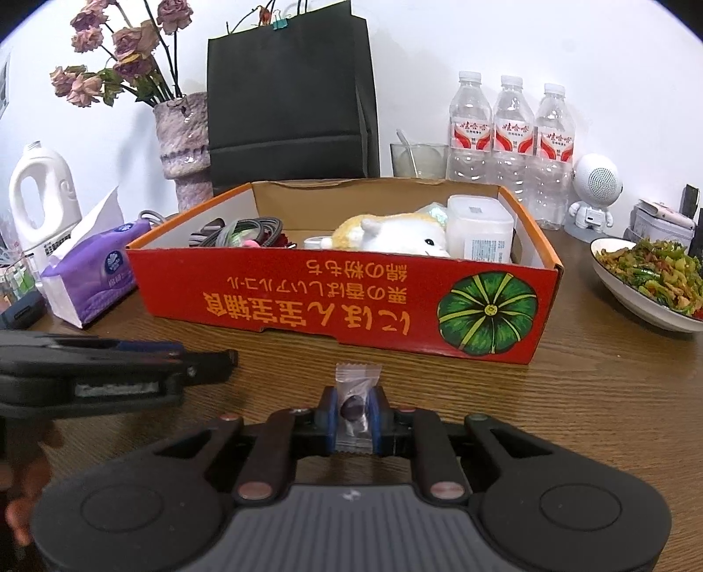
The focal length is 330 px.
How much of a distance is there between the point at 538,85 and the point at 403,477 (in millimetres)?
538

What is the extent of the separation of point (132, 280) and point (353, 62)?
377 millimetres

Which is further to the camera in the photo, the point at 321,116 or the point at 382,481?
the point at 321,116

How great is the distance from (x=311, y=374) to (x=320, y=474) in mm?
72

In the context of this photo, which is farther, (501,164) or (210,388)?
(501,164)

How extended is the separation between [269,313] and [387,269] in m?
0.09

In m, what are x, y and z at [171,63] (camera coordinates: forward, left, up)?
(0.345, 0.293, 0.410)

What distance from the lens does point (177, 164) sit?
0.47 meters

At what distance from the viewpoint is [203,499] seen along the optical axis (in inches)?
1.95

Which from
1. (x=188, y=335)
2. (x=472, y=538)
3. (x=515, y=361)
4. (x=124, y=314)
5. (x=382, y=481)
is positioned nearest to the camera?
(x=472, y=538)

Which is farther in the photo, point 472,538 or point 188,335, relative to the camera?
point 188,335

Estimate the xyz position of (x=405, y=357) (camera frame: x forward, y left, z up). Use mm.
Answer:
(210, -35, -26)

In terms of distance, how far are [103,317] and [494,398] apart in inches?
14.62

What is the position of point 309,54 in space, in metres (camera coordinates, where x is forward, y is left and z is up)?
(0.332, 0.058, 0.353)

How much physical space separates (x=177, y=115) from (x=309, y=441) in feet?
1.89

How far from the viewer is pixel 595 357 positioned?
191 mm

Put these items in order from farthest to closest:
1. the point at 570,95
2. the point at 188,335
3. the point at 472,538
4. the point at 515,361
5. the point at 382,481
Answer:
the point at 570,95 → the point at 188,335 → the point at 515,361 → the point at 382,481 → the point at 472,538

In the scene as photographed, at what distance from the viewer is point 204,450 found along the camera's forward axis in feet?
0.22

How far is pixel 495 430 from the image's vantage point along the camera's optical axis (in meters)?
0.08

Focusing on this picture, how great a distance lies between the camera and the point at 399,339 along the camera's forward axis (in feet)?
0.68

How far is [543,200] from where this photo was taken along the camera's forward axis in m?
0.40

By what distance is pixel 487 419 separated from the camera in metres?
0.09

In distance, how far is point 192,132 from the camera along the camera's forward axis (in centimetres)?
44.4
